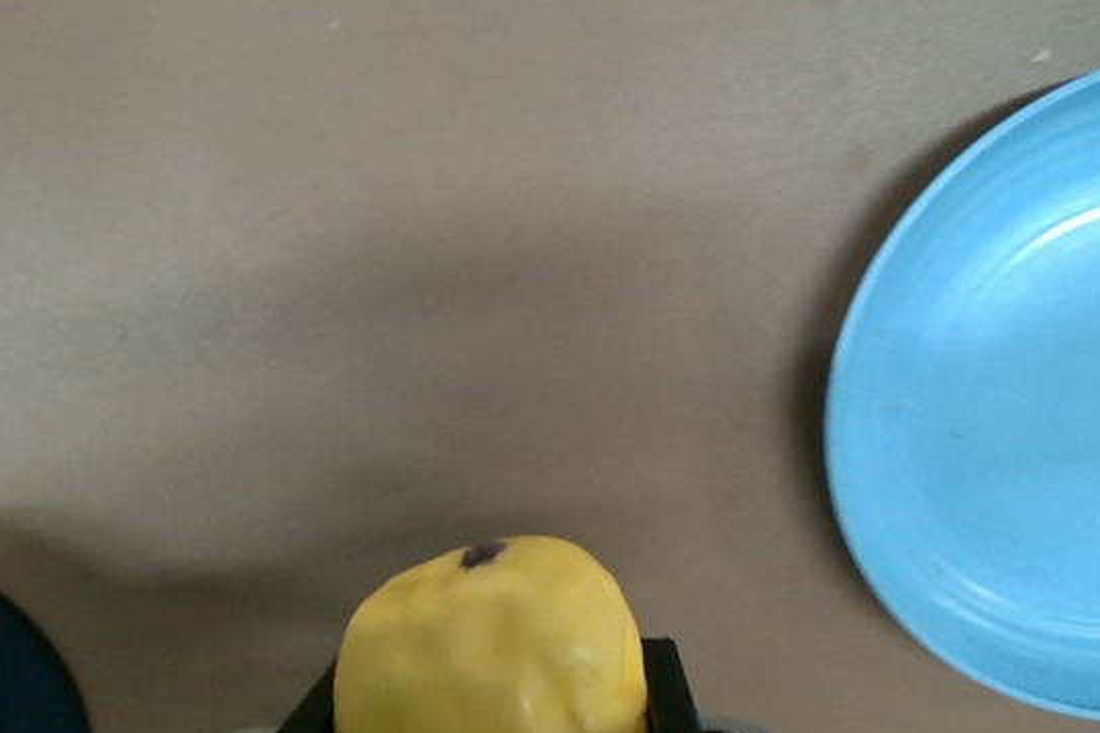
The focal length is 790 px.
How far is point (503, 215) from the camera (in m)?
0.247
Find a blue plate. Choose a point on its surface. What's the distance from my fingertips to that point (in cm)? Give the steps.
Where the fingertips would meet: at (506, 676), depth ≈ 16.4 cm
Blue plate: at (1017, 405), depth ≈ 23.9 cm
Ahead = object depth - fingertip depth = 23.9 - 16.4 = 7.5 cm
Right of the fingertips ≈ 15.1 cm
Down from the fingertips ≈ -5.5 cm
Straight-line distance = sqrt(ahead^2 + right^2 + down^2) = sqrt(7.5^2 + 15.1^2 + (-5.5)^2) = 17.7 cm
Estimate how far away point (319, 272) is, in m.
0.258
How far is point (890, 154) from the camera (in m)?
0.231
